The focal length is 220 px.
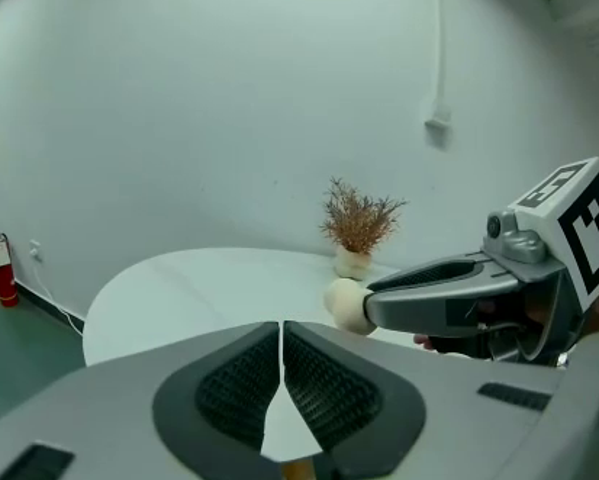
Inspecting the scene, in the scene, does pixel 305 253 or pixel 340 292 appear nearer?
pixel 340 292

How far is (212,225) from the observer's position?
2.422ft

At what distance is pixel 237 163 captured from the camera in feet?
2.237

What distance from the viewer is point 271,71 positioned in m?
0.598

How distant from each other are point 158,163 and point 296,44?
0.646 m

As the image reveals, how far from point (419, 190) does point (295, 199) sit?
45.9 centimetres

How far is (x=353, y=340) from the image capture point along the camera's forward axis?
0.291ft

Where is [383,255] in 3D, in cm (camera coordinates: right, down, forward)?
(31.5, 6.3, 80.5)

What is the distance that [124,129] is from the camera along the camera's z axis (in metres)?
0.613

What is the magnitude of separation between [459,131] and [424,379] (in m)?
0.967

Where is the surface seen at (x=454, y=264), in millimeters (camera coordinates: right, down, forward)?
(132, 23, 169)

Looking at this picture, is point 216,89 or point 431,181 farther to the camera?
point 431,181

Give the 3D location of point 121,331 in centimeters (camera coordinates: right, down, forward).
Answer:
(-25.6, 14.2, 25.5)

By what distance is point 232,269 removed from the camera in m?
0.541

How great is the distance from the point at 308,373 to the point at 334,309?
3.63 inches

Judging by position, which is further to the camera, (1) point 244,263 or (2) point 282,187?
(2) point 282,187

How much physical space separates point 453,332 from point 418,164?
2.478 feet

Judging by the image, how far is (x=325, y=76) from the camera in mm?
613

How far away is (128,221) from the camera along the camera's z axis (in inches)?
28.20

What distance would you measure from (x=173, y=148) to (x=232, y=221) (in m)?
0.338

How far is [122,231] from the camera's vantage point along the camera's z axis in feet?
2.383
